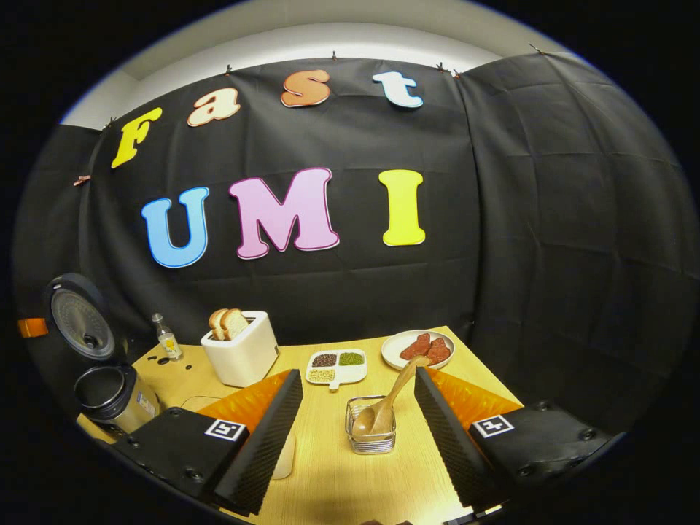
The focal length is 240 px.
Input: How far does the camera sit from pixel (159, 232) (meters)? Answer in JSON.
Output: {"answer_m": 0.658}
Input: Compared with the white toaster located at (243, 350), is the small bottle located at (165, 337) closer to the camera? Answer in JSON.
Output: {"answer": false}
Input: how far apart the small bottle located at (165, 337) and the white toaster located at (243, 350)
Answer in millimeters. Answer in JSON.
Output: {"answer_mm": 373}
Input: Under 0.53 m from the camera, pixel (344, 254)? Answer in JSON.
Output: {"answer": false}
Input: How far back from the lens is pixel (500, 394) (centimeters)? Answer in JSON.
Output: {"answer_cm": 34.7}
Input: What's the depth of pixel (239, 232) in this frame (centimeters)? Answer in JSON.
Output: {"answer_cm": 73.2}
